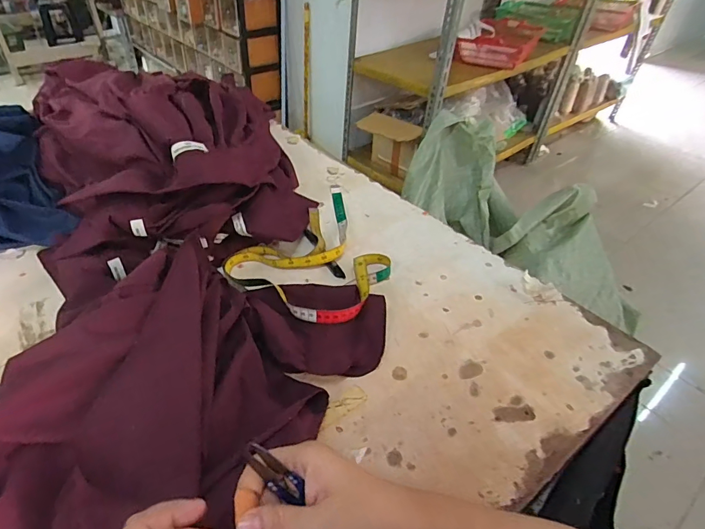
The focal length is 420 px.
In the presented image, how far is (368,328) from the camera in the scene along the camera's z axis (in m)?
0.53

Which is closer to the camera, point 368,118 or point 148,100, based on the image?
point 148,100

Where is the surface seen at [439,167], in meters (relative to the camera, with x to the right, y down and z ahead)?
(0.202, -0.228, 1.018)

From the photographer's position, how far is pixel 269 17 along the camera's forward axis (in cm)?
203.5

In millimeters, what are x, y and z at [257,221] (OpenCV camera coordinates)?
(-144, -65, 619)

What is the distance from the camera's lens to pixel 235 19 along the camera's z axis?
199.0 centimetres

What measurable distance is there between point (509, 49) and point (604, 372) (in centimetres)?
163.4

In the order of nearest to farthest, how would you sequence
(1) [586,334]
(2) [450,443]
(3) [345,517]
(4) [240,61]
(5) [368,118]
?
(3) [345,517] < (2) [450,443] < (1) [586,334] < (5) [368,118] < (4) [240,61]

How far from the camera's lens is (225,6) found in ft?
6.58

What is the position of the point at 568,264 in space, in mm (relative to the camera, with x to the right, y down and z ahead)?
(467, -1, 970)

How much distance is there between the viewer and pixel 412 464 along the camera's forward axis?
425mm

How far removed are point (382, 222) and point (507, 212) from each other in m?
0.50

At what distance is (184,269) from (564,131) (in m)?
2.59

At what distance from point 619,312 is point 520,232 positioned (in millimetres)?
278

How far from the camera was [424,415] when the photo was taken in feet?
1.53

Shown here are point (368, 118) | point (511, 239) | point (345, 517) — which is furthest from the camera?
point (368, 118)

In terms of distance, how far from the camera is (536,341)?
54.9 centimetres

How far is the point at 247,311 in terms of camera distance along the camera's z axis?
1.548ft

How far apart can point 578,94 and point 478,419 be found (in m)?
2.45

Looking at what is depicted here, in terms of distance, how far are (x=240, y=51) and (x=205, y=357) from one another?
2.07 m

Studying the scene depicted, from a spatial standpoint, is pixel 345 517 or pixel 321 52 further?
pixel 321 52

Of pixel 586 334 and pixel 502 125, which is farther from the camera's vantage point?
pixel 502 125

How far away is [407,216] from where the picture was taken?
723 mm
